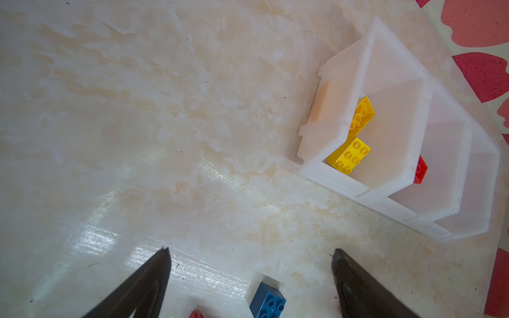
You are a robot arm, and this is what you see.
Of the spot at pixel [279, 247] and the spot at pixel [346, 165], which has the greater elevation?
The spot at pixel [346, 165]

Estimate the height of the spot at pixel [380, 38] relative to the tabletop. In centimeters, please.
About 7.4 centimetres

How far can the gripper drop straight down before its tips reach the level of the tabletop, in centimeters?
About 12.5 centimetres

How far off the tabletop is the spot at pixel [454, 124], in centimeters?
About 6.9 centimetres

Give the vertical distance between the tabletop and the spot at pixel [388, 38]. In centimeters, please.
About 7.8 centimetres

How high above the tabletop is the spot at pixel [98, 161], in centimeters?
About 0.0 centimetres

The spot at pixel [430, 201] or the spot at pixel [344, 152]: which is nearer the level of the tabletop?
The spot at pixel [344, 152]

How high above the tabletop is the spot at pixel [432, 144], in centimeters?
About 4.6 centimetres

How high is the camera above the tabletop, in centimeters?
About 21.3 centimetres

